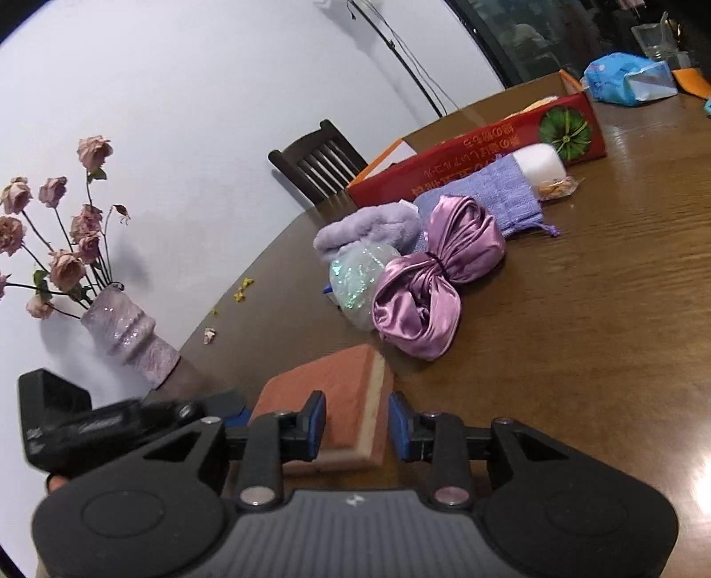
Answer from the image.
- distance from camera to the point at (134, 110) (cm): 68
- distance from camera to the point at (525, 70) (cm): 132
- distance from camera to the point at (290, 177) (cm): 101
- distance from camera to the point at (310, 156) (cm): 109
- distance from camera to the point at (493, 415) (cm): 15
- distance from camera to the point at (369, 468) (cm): 16
